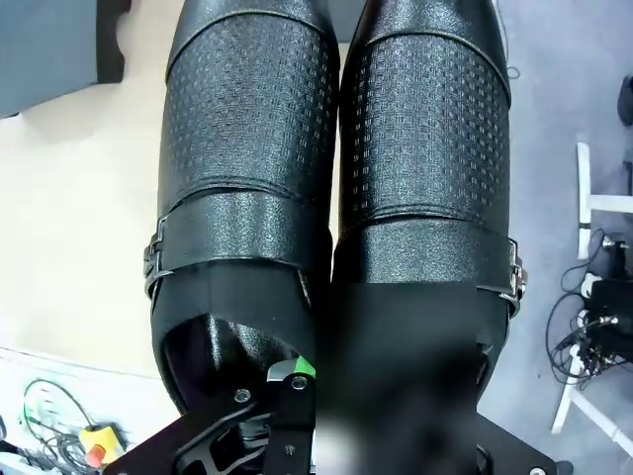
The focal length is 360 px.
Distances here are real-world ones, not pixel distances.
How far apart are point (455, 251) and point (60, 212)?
521 millimetres

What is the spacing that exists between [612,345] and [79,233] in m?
1.630

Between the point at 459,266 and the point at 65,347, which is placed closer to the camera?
the point at 459,266

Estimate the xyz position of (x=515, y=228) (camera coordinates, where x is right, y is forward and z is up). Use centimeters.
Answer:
(76.8, 124.4, 6.3)

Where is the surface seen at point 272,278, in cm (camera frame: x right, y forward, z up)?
(-1.4, 10.8, -1.0)

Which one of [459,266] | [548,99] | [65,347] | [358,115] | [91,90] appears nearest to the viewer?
[459,266]

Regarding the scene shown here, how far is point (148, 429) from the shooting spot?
599 mm

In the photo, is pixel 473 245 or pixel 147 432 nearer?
pixel 473 245

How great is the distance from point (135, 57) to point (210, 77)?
397 millimetres

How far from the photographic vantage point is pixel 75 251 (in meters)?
0.426

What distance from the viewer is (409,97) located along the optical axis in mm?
113

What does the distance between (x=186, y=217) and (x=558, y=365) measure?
5.690 feet

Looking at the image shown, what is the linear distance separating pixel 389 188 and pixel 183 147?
7.2 cm

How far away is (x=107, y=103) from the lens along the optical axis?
402 mm

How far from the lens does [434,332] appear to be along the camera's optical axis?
0.096 m

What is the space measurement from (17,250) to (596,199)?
1.760 metres

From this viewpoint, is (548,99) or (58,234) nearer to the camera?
(58,234)

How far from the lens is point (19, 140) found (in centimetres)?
41.2

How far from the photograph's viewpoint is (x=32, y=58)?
322 millimetres

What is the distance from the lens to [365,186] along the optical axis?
121 millimetres

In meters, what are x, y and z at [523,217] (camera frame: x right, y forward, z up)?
(0.803, 1.237, 0.106)

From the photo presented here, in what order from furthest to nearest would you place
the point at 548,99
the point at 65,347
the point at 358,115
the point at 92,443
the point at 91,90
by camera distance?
the point at 548,99
the point at 92,443
the point at 65,347
the point at 91,90
the point at 358,115

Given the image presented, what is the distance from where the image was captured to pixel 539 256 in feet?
4.115
